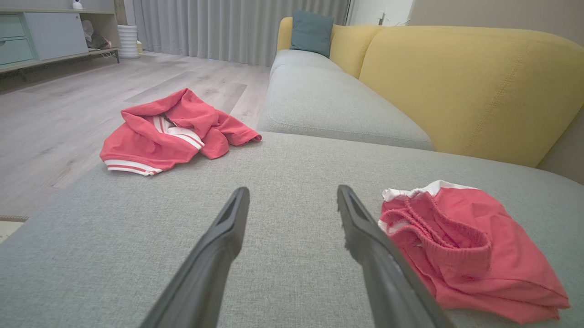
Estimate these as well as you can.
Depth-wise, how much farther is the spot at (201,54) than the spot at (469,205)?
A) 3.14 m B) 1.70 m C) 10.72 m D) 5.80 m
Answer: A
Depth-wise, how much farther is the spot at (328,31) than the spot at (93,94)?
A) 0.52 m B) 0.92 m
Answer: B
Depth-wise, how much farther is the spot at (95,29) than the spot at (86,305)?
A) 2.01 m B) 4.06 m
Answer: A
Tell me how far into the scene the spot at (314,280) sits, measured from the camera.
A) 0.13 m B) 0.08 m C) 0.21 m D) 0.33 m
Answer: C
Distance, the spot at (86,305) to the spot at (469,205)?
A) 0.70 m B) 0.21 m C) 0.11 m D) 0.38 m
Answer: D
